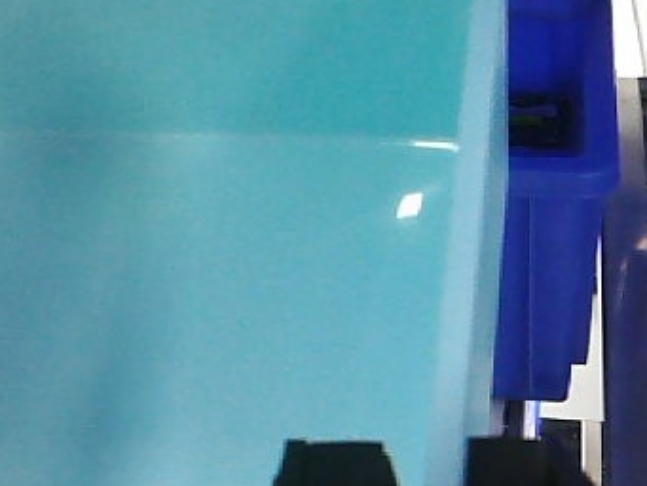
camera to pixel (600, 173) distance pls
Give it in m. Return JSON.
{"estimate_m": 0.474}
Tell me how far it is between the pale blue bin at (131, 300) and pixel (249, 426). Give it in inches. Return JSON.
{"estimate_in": 1.6}
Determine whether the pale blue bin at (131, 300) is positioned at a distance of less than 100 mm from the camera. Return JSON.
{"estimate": false}
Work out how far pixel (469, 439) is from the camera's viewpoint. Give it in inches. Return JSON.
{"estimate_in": 4.2}
